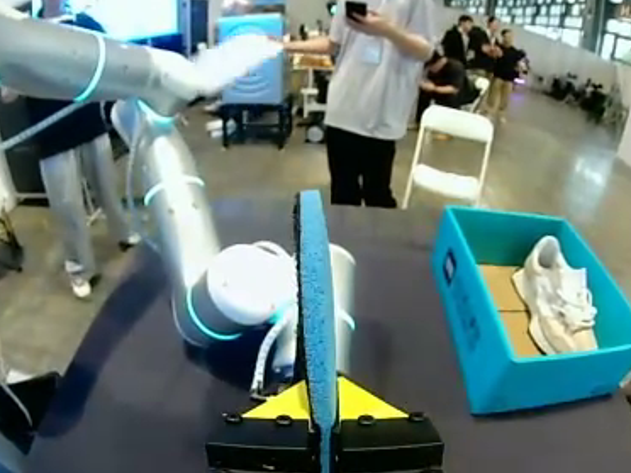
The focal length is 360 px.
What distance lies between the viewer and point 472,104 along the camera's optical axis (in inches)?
149.29

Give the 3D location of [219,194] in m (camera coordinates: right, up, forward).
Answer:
(-0.745, 0.332, 2.694)

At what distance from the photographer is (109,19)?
4.871ft

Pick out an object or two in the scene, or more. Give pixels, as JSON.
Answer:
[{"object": "insole", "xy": [312, 307]}]

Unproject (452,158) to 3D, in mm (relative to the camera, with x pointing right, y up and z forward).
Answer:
(1424, 828, 3489)

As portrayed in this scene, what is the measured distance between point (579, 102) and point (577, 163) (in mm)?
2845

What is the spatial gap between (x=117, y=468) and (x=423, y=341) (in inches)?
20.12

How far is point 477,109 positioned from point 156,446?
5019 millimetres

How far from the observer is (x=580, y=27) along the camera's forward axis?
15.341 ft

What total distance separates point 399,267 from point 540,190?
10.212 feet

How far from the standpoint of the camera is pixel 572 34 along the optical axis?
487.1cm

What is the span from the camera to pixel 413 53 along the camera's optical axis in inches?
50.14

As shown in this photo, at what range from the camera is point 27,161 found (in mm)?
2236

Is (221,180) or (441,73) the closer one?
(221,180)

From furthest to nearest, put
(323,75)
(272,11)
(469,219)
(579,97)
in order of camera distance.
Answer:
(579,97), (323,75), (272,11), (469,219)

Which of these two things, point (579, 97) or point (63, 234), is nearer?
point (63, 234)

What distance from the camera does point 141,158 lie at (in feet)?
1.713

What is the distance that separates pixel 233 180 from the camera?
9.451 ft
